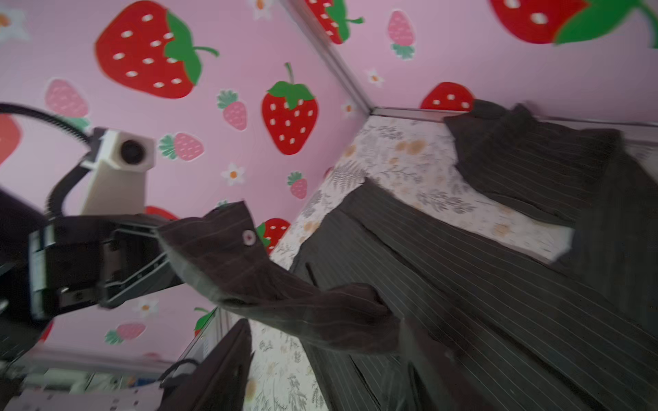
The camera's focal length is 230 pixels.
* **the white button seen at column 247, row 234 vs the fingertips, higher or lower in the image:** Higher
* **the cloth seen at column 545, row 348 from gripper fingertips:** 283 mm
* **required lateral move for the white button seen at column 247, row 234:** Left
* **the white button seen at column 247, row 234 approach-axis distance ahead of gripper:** 83 mm
